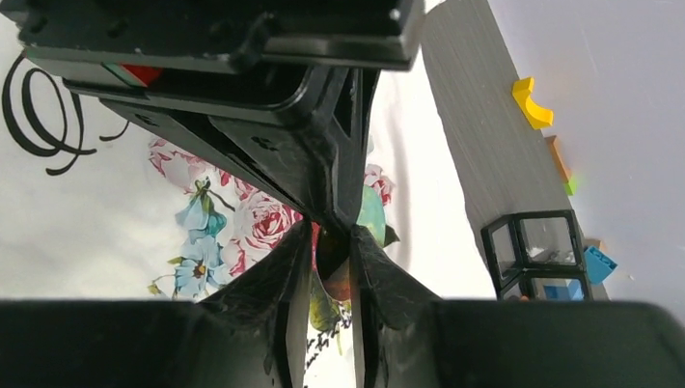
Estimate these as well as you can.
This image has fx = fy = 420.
Operator: Estimate depth: pixel (186, 249). Tell me briefly.
Robot: 24 cm or so.
Operator: How far back from the lens is pixel (398, 142)? Tell me briefly.
Robot: 39 cm.
Operator: Determine the distance from pixel (220, 280) to pixel (556, 230). Tell me briefly.
Robot: Estimated: 54 cm.
Operator: Depth check: which is nearer the camera, pixel (220, 280) or pixel (348, 381)? Tell me briefly.
Robot: Pixel (220, 280), it seems.
Operator: Is the distance from the camera to pixel (65, 137) greater than the distance to pixel (302, 83)?
Robot: Yes
